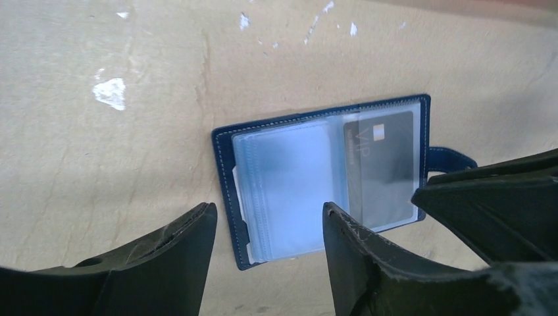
If this photo were flipped top-to-bottom, on which side of centre would the black card @ (378, 136) be: left or right? Return JSON.
Answer:
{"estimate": "right"}
Relative to the gripper in the camera image, which side does the black card @ (378, 136) leave unoccupied, left or right? Return JSON.
Answer:
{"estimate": "left"}
